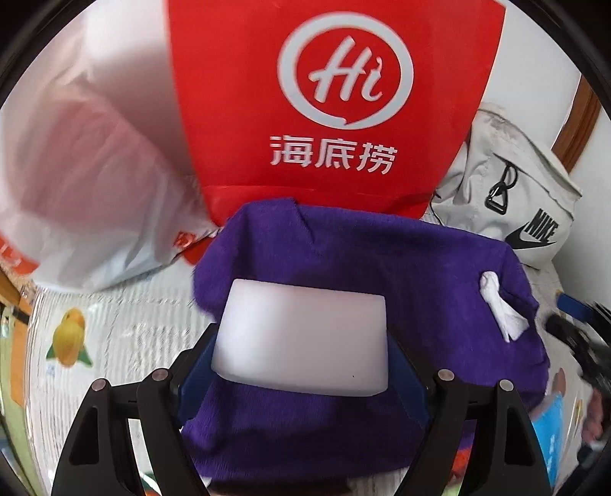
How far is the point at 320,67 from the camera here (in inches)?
4.05

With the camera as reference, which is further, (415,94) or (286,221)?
(286,221)

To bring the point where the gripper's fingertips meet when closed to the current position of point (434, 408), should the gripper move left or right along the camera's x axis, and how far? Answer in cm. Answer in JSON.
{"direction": "right", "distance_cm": 4.4}

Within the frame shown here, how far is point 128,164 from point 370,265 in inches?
8.88

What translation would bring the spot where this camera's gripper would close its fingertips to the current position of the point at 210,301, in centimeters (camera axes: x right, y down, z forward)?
(-5.9, -1.1, 1.3)

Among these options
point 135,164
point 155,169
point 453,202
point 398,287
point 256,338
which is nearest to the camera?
point 256,338

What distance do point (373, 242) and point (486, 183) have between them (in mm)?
163

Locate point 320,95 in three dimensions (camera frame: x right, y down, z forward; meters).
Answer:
(0.012, -0.107, 0.120)

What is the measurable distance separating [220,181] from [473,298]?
0.932 ft

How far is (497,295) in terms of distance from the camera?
0.195 meters

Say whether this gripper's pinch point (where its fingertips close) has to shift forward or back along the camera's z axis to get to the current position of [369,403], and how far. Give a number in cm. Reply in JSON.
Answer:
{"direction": "forward", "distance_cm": 2.1}

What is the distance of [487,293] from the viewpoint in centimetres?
20.0

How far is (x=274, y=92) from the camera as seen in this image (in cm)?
11.8

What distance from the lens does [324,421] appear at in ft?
0.460

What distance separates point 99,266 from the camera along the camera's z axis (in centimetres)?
13.9

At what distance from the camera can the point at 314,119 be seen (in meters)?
0.136

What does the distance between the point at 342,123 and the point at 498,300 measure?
24.2cm

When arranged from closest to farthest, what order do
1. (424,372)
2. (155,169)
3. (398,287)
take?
1. (424,372)
2. (155,169)
3. (398,287)

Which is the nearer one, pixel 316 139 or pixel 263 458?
pixel 263 458

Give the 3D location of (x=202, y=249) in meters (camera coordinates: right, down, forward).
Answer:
(-0.096, -0.015, 0.214)

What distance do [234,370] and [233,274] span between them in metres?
0.083

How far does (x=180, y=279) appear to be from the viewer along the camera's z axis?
0.640 feet

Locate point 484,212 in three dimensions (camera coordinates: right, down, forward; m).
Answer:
(0.213, -0.061, 0.208)

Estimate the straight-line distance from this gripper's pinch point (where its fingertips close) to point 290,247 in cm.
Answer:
8.6

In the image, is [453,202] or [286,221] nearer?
[286,221]

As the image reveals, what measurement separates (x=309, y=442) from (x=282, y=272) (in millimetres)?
138

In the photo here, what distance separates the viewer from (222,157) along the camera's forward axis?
162 millimetres
